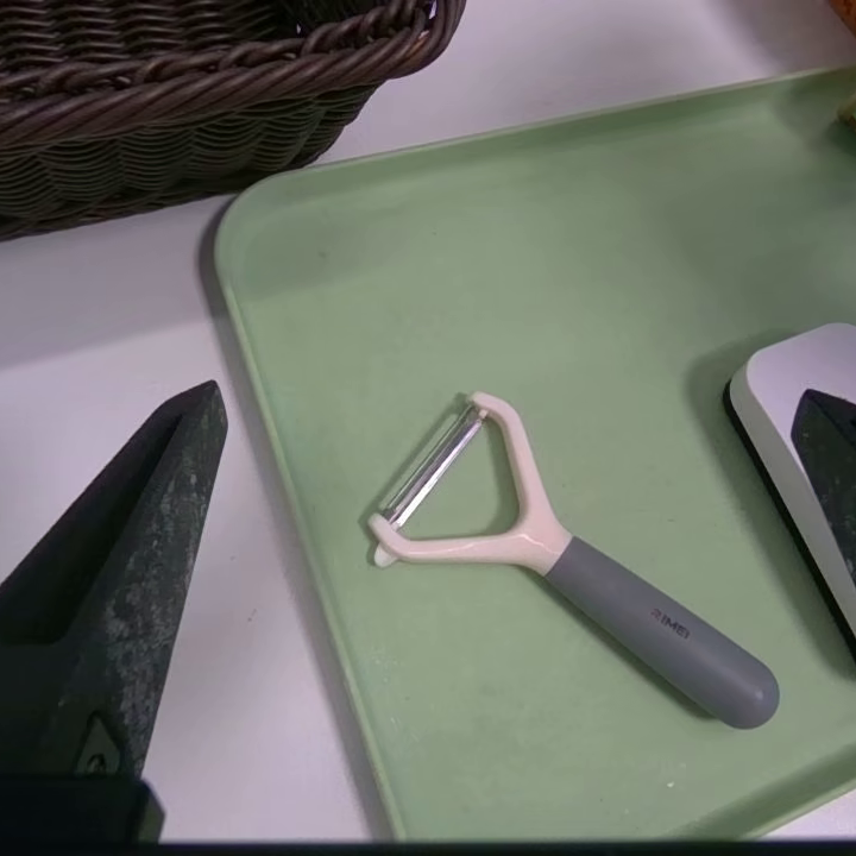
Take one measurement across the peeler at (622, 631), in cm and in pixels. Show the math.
Physical span ≈ 13.4 cm
Opposite edges: (420, 465), (739, 728)
Span in pixels = √((739 − 420)² + (728 − 465)²) = 413 px
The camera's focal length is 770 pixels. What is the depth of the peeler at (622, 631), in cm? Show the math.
Distance from the camera = focal length × physical span ÷ span in pixels = 770 × 13.4 ÷ 413 = 25.0 cm
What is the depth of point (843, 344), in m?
0.284
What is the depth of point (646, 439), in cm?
28.6
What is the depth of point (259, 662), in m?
0.243
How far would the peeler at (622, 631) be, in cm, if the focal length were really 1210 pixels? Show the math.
Distance from the camera = focal length × physical span ÷ span in pixels = 1210 × 13.4 ÷ 413 = 39.3 cm
